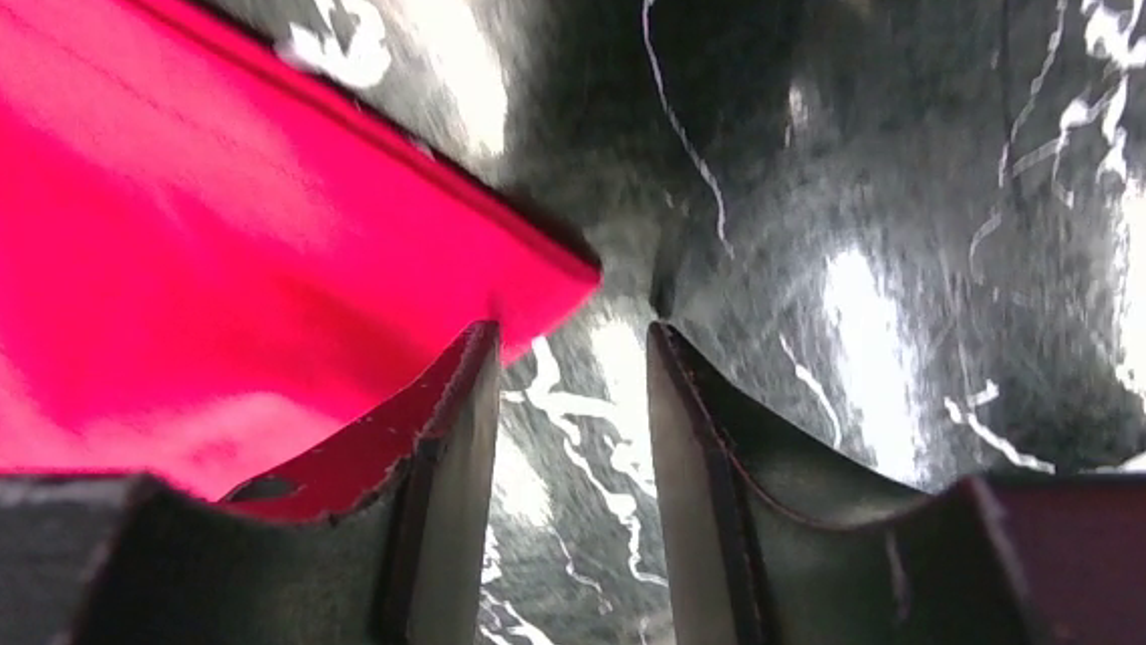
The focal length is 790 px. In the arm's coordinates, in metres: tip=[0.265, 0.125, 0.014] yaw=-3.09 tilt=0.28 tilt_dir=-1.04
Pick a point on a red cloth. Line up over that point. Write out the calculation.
Red cloth: pixel (194, 261)
Going straight down, the gripper lands at: (576, 316)
Offset right in the picture ≈ -0.068 m
Offset up in the picture ≈ 0.017 m
Picture right, in the arm's axes = (cos(yaw), sin(yaw)) = (cos(-3.09), sin(-3.09)) = (-0.999, -0.052)
Picture up, in the arm's axes = (-sin(yaw), cos(yaw)) = (0.052, -0.999)
Move = offset right × picture right + offset up × picture up = -0.068 × (-0.999, -0.052) + 0.017 × (0.052, -0.999) = (0.069, -0.013) m
New position = tip + move = (0.265, 0.125) + (0.069, -0.013) = (0.334, 0.112) m
Length of the move = √(0.069² + (-0.013)²) = 0.070 m
Lined up before the move (within 0.02 m)? 0.070 ≥ 0.02, so no
